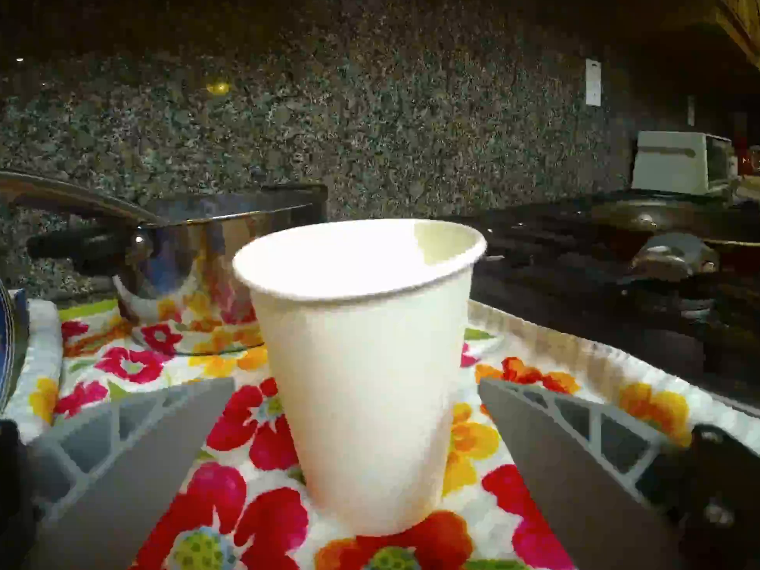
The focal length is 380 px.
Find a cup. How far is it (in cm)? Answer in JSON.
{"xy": [365, 368], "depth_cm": 10.1}
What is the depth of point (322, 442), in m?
0.119
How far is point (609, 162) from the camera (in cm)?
95.9
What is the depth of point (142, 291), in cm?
26.6
